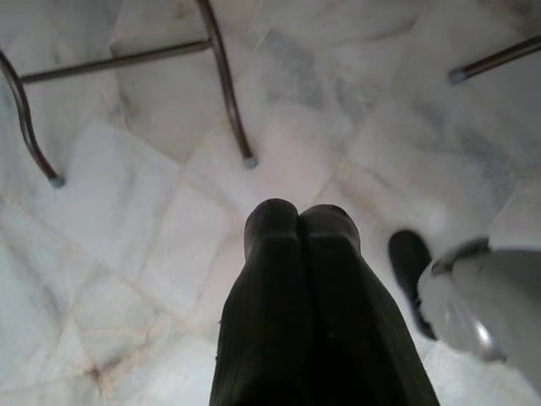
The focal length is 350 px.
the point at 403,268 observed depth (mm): 607
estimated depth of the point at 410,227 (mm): 637
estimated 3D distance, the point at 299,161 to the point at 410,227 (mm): 238
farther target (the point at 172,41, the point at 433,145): point at 172,41
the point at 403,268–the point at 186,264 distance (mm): 419
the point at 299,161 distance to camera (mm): 676
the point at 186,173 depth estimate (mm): 723
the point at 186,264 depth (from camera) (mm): 716
